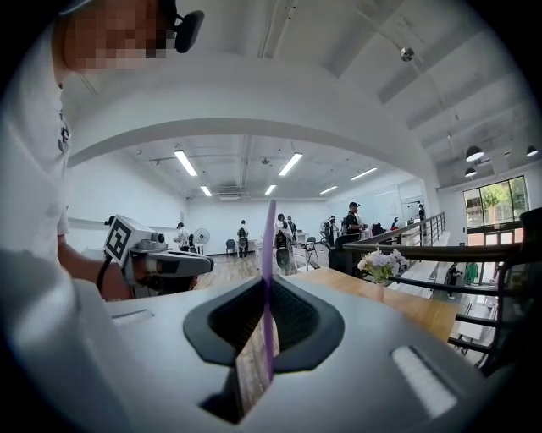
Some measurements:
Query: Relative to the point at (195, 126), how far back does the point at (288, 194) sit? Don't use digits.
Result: five hundred forty-nine centimetres
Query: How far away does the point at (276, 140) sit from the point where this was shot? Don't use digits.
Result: three hundred forty-three centimetres
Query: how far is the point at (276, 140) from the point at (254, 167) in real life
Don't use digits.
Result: one hundred sixty centimetres
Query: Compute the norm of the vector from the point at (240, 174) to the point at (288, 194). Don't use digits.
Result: two hundred sixty-eight centimetres
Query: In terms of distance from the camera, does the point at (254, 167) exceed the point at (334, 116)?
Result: yes
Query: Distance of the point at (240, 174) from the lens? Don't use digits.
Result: four hundred eighty-seven centimetres
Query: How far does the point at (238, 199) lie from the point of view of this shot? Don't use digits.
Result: six hundred thirty-eight centimetres
